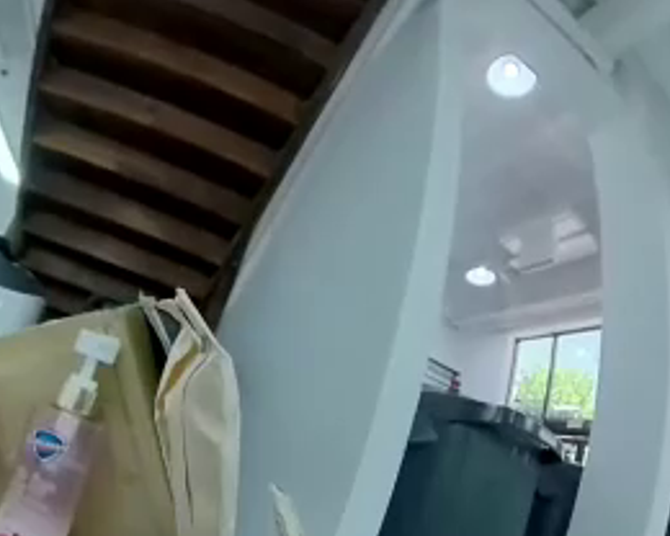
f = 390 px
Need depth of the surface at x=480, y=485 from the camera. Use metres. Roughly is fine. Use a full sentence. From where the picture was taken, the surface at x=480, y=485 is about 0.88 m away.
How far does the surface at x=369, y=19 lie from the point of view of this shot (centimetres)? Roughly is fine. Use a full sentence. The surface at x=369, y=19 sits 156 cm from the camera.
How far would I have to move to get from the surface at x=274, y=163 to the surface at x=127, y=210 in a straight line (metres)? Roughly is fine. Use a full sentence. A string stretched from the surface at x=274, y=163 to the surface at x=127, y=210 would measure 0.81 m.
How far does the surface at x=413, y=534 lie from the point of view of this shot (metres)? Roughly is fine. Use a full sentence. The camera sees the surface at x=413, y=534 at a depth of 0.79 m.
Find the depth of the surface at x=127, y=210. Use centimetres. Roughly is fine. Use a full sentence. Looking through the camera, the surface at x=127, y=210 is about 189 cm away.
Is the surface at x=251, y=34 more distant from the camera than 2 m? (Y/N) N
